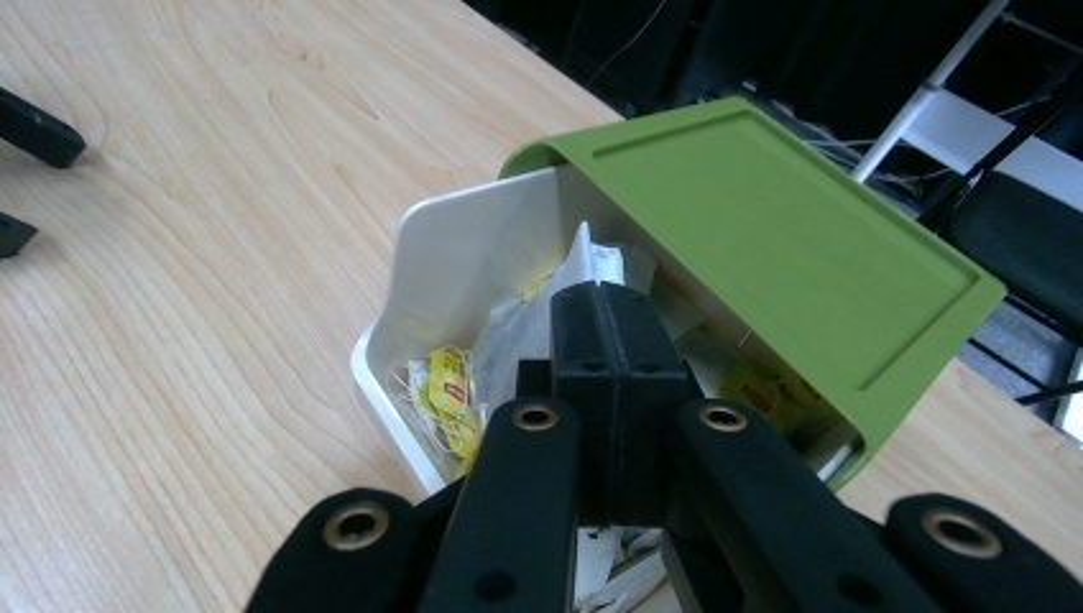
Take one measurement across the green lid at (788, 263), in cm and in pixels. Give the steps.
True size ≈ 13.6 cm
Edges: (633, 120), (923, 389)
Apparent size = √((923 − 633)² + (389 − 120)²) = 396 px
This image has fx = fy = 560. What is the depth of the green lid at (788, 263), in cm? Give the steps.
Distance from the camera = focal length × true size / apparent size = 560 × 13.6 / 396 = 19.2 cm
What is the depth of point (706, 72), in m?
1.71
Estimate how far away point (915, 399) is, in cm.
15.5
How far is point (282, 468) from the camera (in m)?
0.23
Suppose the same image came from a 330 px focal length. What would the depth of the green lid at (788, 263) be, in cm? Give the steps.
Distance from the camera = focal length × true size / apparent size = 330 × 13.6 / 396 = 11.3 cm
